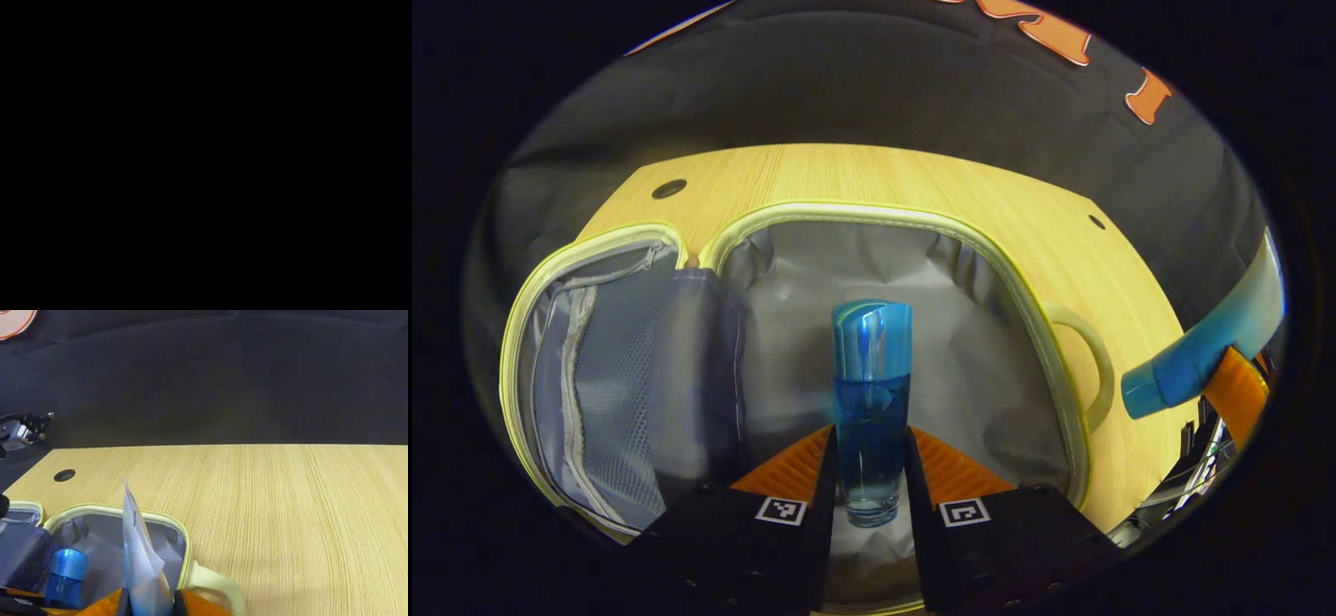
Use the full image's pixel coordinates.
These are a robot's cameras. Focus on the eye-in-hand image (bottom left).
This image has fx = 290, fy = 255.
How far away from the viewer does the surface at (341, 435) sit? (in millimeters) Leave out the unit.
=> 537
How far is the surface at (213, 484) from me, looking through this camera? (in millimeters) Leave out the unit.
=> 499
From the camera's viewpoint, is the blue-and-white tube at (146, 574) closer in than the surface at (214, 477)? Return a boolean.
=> true
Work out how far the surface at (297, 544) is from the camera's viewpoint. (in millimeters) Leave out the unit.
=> 361
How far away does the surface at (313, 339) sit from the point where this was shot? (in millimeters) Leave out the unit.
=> 406
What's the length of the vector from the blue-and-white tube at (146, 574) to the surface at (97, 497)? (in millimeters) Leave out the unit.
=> 411
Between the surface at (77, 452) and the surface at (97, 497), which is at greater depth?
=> surface at (77, 452)
